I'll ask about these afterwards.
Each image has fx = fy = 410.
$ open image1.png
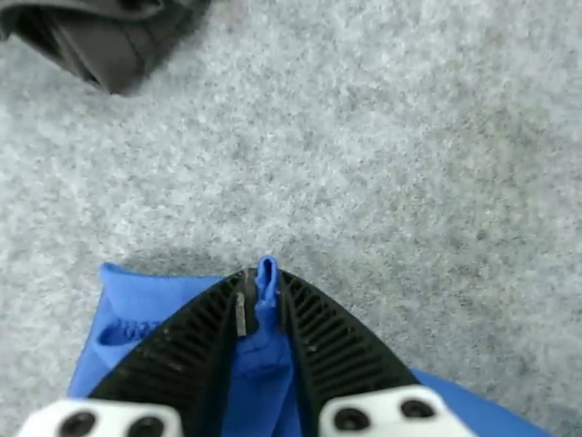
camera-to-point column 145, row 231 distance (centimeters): 13.5
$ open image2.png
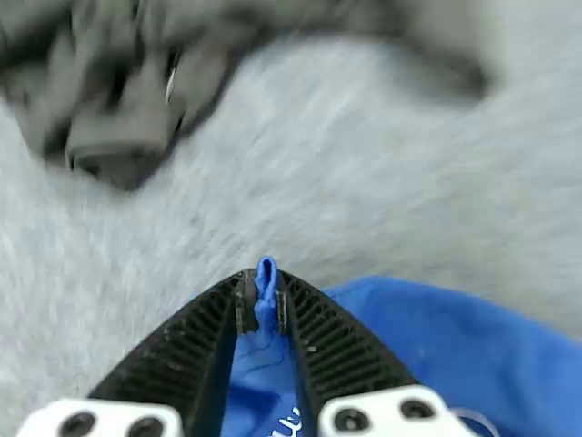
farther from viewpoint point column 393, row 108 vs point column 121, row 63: point column 393, row 108
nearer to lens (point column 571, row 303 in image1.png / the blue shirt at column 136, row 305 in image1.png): blue shirt at column 136, row 305 in image1.png
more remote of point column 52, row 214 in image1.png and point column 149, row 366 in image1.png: point column 52, row 214 in image1.png
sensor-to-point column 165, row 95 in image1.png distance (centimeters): 12.9
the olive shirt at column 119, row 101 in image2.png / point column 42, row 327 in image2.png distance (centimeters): 13.4
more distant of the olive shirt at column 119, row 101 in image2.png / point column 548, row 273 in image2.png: point column 548, row 273 in image2.png
